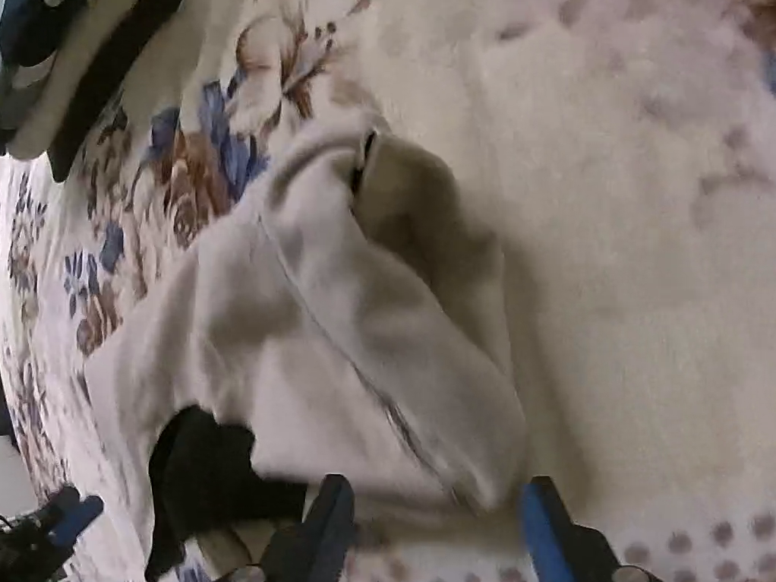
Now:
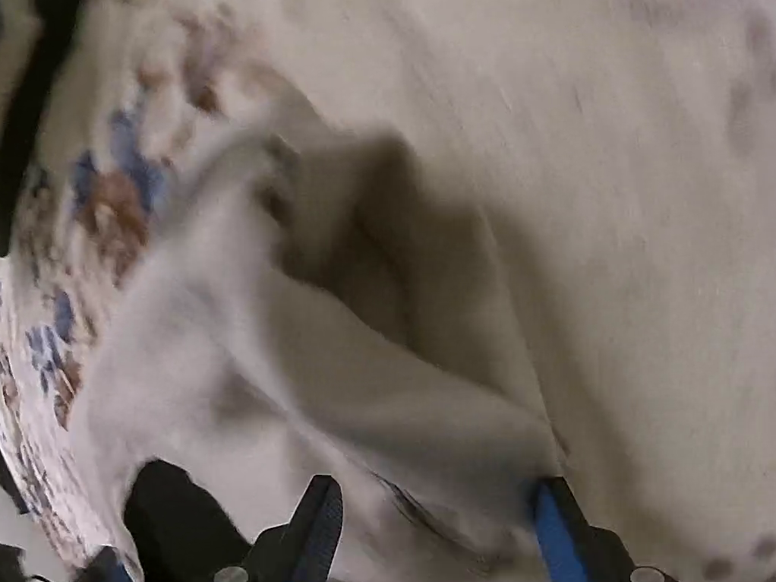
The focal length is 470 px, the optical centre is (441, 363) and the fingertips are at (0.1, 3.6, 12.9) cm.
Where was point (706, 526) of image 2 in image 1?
[629, 513]
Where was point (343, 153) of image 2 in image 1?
[412, 161]
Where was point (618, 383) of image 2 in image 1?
[576, 384]
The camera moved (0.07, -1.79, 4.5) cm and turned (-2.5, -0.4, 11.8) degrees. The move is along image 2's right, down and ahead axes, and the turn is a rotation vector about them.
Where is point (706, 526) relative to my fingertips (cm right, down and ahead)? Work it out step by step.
Match in image 1: (629, 513)
Lens distortion: too large to triangulate
Estimated depth: about 13.6 cm
Right of the camera: about 9.1 cm
Down from the camera: about 5.6 cm
Offset = (right, down, depth) - fingertips = (9.1, 5.6, 13.6) - (0.1, 3.6, 12.9) = (9.0, 2.0, 0.7) cm
If I closed now, would that point be between the fingertips? no
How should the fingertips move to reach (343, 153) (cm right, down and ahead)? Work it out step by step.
Match in image 1: (412, 161)
Lens distortion: too large to triangulate
Estimated depth: about 13.6 cm
Right of the camera: about -3.1 cm
Down from the camera: about -6.7 cm
Offset = (right, down, depth) - fingertips = (-3.1, -6.7, 13.6) - (0.1, 3.6, 12.9) = (-3.2, -10.3, 0.7) cm
If I closed now, would that point be between the fingertips? no
